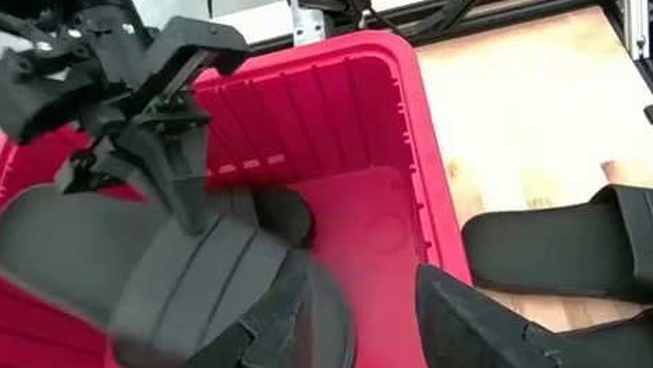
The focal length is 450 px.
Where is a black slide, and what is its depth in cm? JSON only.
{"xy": [646, 246], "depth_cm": 41.4}
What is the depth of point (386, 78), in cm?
43.6
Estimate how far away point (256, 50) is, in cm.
72.3
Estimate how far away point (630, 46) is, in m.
0.598
